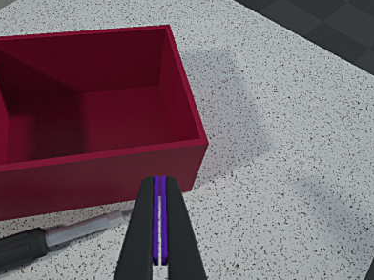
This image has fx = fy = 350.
Of point <342, 117> and the bin @ <75, 116>, the one with the larger depth is point <342, 117>.
Measured from the camera, the screwdriver @ <28, 245> is 21 centimeters away.
Going straight from point <97, 128> to the bin @ <75, 116> covers 2 centimeters.
The screwdriver @ <28, 245> and point <285, 105> are 25 centimeters apart.
In this image, the depth of point <67, 63> is roughly 27 centimeters.
Seen from the camera, point <362, 15> lies at a depth of 44 centimeters.
